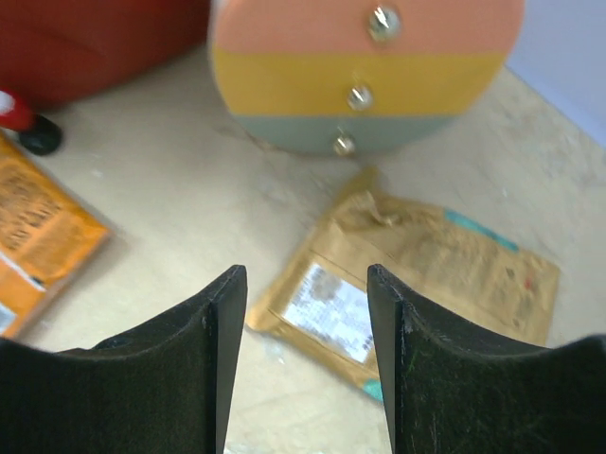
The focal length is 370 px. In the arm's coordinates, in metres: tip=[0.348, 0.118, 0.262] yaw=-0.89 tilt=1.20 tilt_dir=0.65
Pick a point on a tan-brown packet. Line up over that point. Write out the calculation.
Tan-brown packet: pixel (426, 274)
Going straight down, the gripper lands at: (295, 314)
Gap right in the image ≈ 0.133 m
Gap up in the image ≈ 0.040 m
Image right, in the arm's axes = (cos(yaw), sin(yaw)) = (cos(-0.89), sin(-0.89)) = (0.629, -0.777)
Image up, in the arm's axes = (-sin(yaw), cos(yaw)) = (0.777, 0.629)
Move = gap right × image right + gap up × image up = 0.133 × (0.629, -0.777) + 0.040 × (0.777, 0.629) = (0.115, -0.078) m
New position = tip + move = (0.348, 0.118) + (0.115, -0.078) = (0.463, 0.040) m
Distance to move = √(0.115² + (-0.078)²) = 0.139 m
Lined up before the move (within 0.02 m)? 0.139 ≥ 0.02, so no
